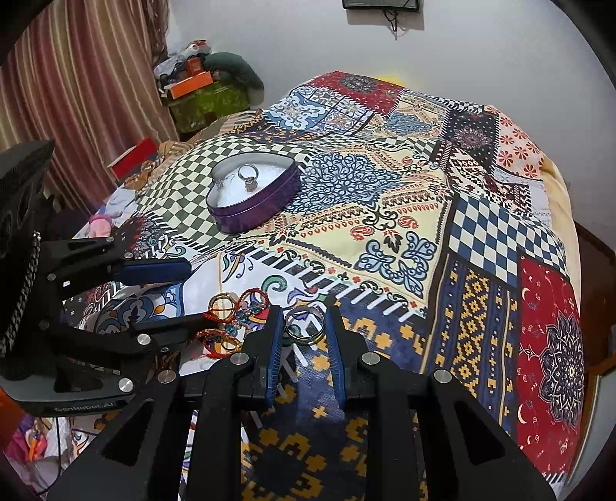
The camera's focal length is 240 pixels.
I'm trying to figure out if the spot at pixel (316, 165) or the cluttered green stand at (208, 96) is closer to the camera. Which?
spot at pixel (316, 165)
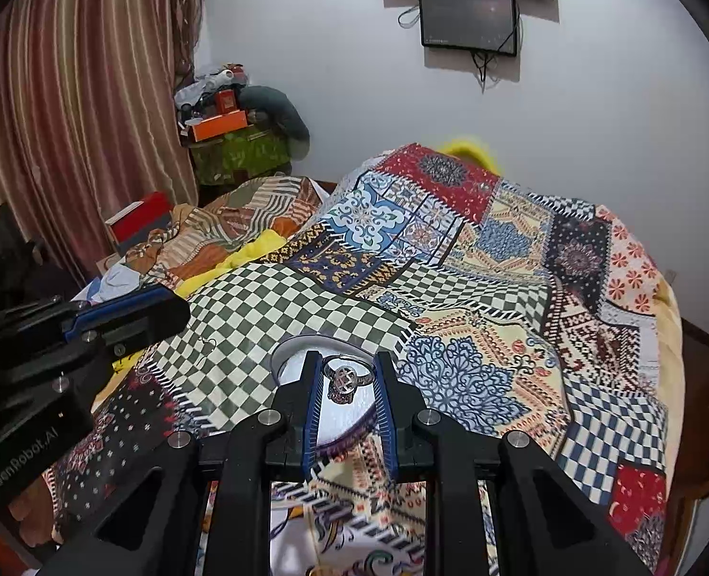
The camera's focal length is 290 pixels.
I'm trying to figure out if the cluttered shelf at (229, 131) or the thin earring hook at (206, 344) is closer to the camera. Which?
thin earring hook
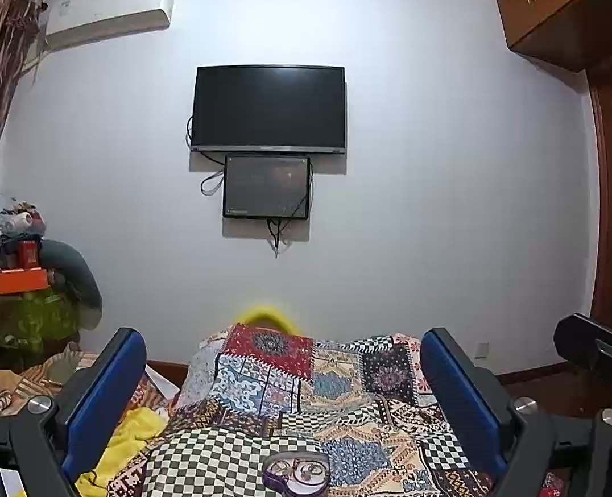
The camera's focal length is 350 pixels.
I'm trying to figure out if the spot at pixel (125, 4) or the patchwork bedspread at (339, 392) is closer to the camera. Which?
patchwork bedspread at (339, 392)
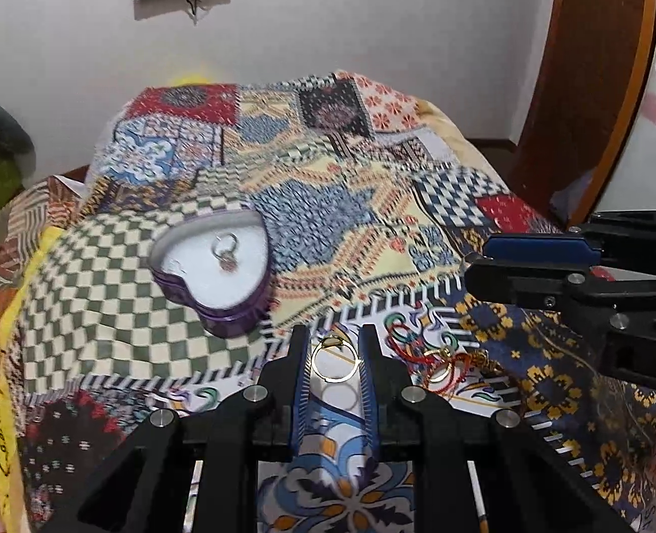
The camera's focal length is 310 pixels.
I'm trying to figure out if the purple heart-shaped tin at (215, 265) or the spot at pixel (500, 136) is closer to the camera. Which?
purple heart-shaped tin at (215, 265)
